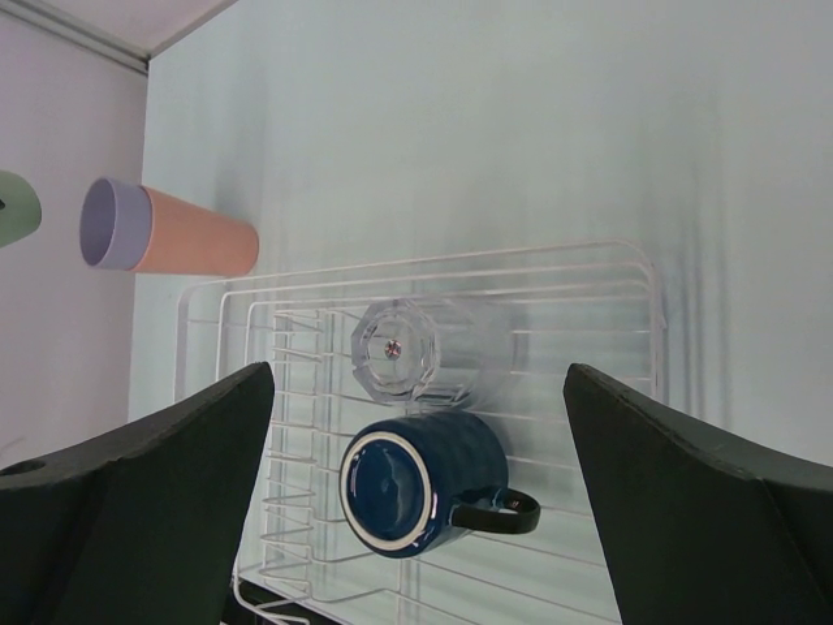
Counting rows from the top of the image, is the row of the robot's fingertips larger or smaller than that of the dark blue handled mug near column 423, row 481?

Smaller.

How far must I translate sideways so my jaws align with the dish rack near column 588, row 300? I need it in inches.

right 4.6

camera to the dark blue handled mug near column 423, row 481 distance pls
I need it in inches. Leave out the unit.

11.5

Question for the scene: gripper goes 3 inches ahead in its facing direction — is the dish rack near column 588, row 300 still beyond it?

Yes.

